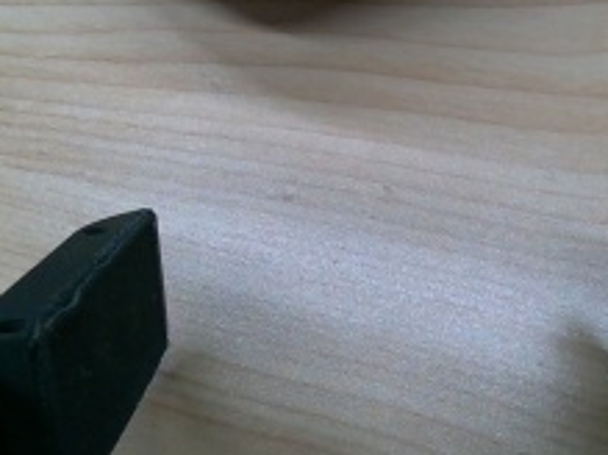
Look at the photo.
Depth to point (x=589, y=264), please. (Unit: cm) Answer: That's 11 cm.
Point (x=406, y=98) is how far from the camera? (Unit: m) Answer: Its depth is about 0.13 m.
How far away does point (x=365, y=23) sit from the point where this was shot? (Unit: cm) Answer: It's roughly 14 cm from the lens.
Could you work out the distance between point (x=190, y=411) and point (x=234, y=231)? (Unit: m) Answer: Just about 0.03 m.
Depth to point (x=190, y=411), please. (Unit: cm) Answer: 10 cm from the camera.
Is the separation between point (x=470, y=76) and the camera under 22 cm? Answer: yes
